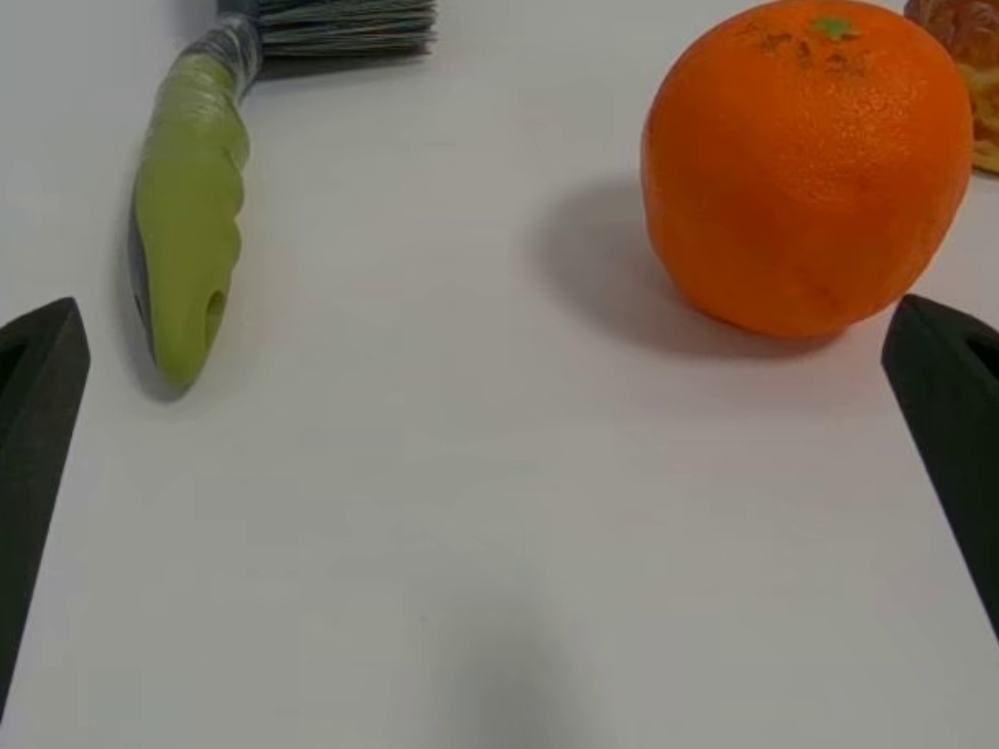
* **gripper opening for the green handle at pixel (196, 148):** 1.0 inches.
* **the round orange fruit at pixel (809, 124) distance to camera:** 8.5 inches.
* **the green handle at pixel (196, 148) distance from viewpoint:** 11.3 inches.
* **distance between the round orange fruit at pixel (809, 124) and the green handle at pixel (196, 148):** 6.2 inches.
